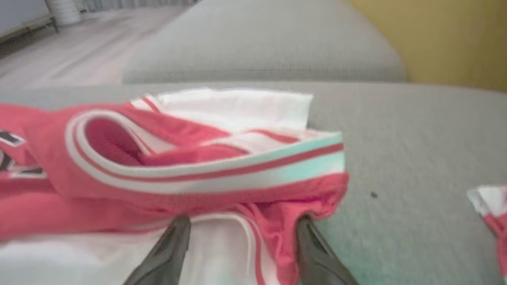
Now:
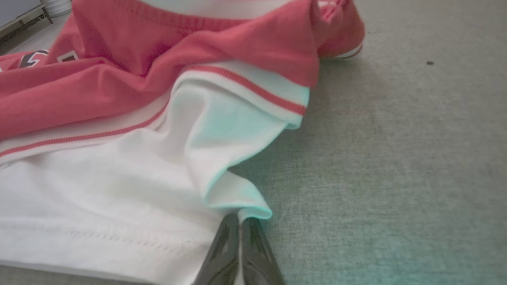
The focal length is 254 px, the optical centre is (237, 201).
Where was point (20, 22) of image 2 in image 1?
[27, 28]
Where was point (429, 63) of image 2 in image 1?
[373, 195]
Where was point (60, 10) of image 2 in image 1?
[69, 21]
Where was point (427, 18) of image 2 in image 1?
[387, 129]
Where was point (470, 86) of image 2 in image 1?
[405, 232]
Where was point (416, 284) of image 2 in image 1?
out of view
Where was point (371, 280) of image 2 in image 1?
out of view
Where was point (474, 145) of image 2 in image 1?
out of view
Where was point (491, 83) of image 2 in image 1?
[427, 229]
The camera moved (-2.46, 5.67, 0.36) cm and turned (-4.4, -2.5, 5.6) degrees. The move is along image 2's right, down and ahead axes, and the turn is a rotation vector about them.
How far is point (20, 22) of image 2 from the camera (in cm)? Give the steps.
Match in image 1: (27, 28)
Lens distortion: too large to triangulate
Depth ≈ 201.1 cm
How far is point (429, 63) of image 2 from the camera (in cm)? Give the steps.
Match in image 1: (373, 195)
Lens distortion: too large to triangulate
Depth ≈ 14.3 cm
